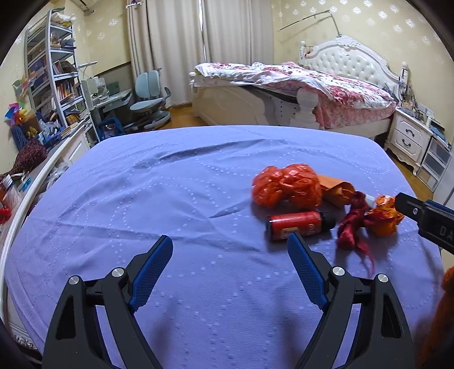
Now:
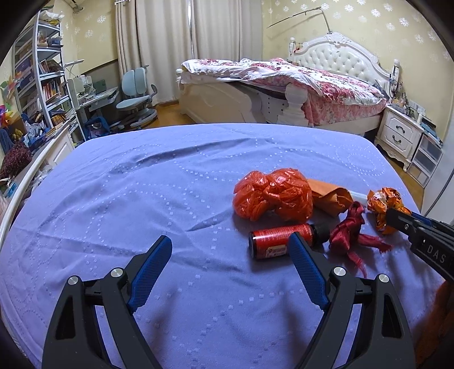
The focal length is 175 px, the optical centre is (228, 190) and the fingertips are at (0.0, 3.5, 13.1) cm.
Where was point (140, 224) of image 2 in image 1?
[166, 212]
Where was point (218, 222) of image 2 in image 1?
[238, 210]
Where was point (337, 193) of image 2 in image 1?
[342, 187]
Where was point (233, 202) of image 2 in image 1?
[252, 192]
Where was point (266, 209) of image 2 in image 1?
[281, 198]
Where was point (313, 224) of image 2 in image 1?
[321, 212]
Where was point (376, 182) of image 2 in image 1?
[380, 179]
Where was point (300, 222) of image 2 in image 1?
[310, 209]
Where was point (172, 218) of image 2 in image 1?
[196, 207]
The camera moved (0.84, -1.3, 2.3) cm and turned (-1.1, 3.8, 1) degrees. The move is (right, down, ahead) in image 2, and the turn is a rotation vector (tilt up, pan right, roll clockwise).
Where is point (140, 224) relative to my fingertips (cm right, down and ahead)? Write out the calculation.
Same point in image 1: (166, 212)
Lens distortion: too large to triangulate
Estimated depth ≈ 16.6 cm
Right of the camera ≈ -9.3 cm
Down from the camera ≈ 3.5 cm
Offset = (right, down, depth) - fingertips = (-9.3, 3.5, 16.6) - (0.0, 3.5, 13.1) = (-9.3, 0.0, 3.5) cm
Between the fingers? no
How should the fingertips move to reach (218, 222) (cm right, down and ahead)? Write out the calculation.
Same point in image 1: (238, 210)
Lens distortion: small
Corrected for the turn = (238, 210) rotated by (1.1, -3.8, -1) degrees = (227, 206)
Parallax in y = 206 - 222 = -16 px
Pixels from centre = 206 - 190 = 16 px
Depth = (focal length · move down - pixels from centre · move ahead) / parallax = (175 · (-1.3) - 16 · 2.3) / (-16) = (-227.5 - 36.8) / (-16) = -264.3 / (-16) = 16.5 cm
Right of the camera = (x - centre x) · depth / focal length = (218 - 228) · 16.5 / 175 = -0.9 cm
Down from the camera = (y - centre y) · depth / focal length = (222 - 190) · 16.5 / 175 = 3.0 cm
Offset = (right, down, depth) - fingertips = (-0.9, 3.0, 16.5) - (0.0, 3.5, 13.1) = (-0.9, -0.5, 3.4) cm
Between the fingers? no
